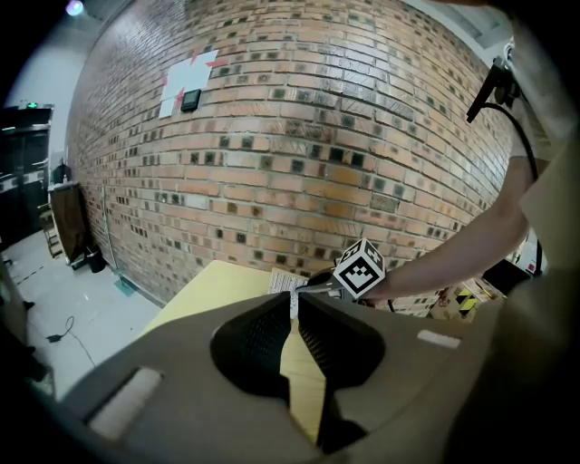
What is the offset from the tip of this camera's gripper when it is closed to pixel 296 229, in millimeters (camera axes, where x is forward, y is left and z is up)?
(394, -10, 52)

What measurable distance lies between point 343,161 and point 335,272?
36.6 centimetres

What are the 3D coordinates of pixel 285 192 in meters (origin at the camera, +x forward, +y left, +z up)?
(0.463, 0.024, 0.128)

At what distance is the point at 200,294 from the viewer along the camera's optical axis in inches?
15.26

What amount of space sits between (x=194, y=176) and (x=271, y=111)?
381 millimetres

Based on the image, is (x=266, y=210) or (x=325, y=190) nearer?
(x=325, y=190)

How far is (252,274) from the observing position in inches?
21.49

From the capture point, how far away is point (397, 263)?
521mm

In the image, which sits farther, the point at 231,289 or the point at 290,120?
the point at 231,289

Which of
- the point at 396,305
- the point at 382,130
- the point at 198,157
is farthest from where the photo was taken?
the point at 396,305

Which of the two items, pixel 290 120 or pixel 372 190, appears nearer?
pixel 290 120

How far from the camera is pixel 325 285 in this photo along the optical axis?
0.859ft

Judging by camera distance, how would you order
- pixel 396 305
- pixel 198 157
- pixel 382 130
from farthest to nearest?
pixel 396 305, pixel 198 157, pixel 382 130

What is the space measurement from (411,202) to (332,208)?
0.33 m

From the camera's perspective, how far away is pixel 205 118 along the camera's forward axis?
1.247 ft

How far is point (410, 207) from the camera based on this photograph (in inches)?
17.14

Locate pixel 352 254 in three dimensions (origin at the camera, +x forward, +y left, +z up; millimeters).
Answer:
(223, -106, -43)

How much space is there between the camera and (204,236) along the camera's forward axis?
21.69 inches

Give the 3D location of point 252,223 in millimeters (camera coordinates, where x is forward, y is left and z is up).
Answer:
(510, 151, 23)

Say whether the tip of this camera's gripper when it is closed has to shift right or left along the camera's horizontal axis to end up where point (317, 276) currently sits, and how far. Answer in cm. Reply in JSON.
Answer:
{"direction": "right", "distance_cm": 5.5}

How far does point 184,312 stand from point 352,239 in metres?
0.62

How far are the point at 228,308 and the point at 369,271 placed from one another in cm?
21.4

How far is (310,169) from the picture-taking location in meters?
0.43

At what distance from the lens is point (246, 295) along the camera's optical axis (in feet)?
1.42

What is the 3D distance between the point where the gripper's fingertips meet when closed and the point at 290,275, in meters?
0.22

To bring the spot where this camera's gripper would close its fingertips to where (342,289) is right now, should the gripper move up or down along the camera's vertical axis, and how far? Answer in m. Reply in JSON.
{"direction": "down", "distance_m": 0.062}

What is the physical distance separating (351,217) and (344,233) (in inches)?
2.60
